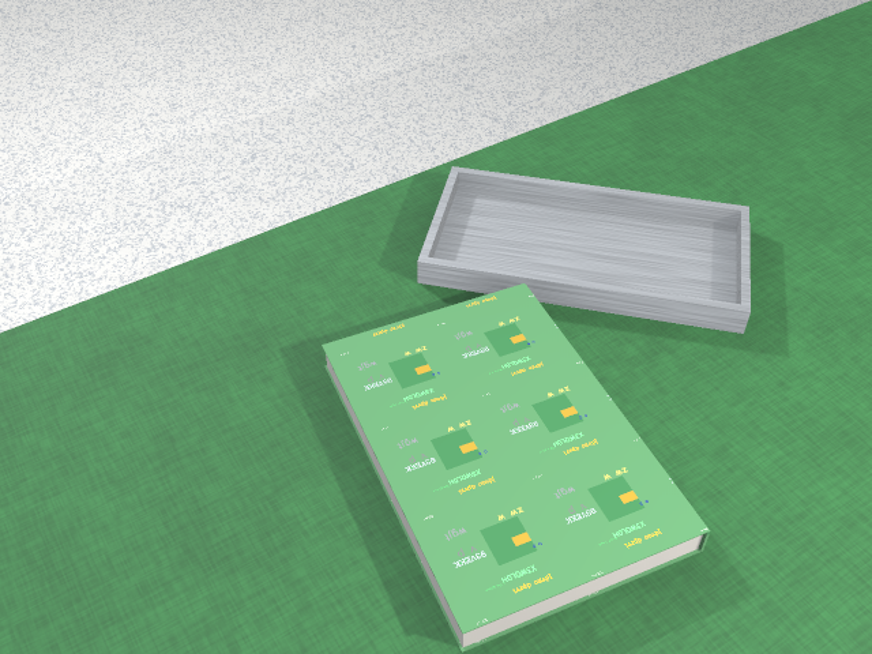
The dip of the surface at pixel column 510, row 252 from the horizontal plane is 0°.
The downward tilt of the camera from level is 45°.
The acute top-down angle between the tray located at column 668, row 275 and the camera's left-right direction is 13°.
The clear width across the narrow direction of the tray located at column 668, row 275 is 4 in.
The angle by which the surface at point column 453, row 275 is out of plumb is 0°.
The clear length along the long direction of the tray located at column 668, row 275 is 9 in.
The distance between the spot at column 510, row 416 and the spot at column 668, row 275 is 8 in.
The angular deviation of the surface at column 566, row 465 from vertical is 90°.
